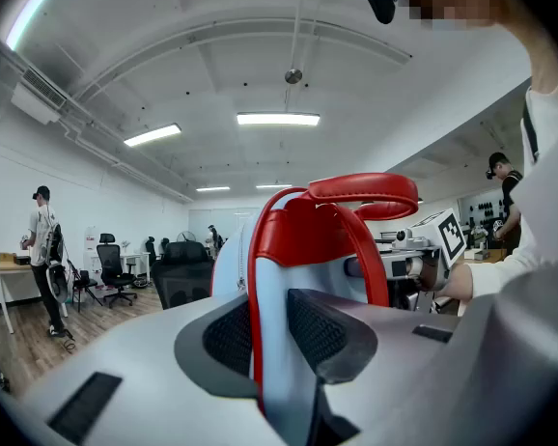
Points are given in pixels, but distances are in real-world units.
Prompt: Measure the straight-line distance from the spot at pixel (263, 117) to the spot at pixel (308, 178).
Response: Approximately 4.36m.

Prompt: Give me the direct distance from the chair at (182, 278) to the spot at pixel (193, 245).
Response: I'd say 0.28m.

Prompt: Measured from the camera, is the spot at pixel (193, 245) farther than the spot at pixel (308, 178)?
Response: No.

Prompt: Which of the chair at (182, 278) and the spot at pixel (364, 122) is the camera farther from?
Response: The spot at pixel (364, 122), by depth.

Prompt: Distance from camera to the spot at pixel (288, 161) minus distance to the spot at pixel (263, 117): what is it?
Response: Around 3.22m deeper.

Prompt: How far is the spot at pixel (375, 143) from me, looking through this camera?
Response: 3.38m, roughly.

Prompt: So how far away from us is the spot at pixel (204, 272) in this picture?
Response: Approximately 1.13m.

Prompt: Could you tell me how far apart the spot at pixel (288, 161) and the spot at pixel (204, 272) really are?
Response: Around 4.79m.

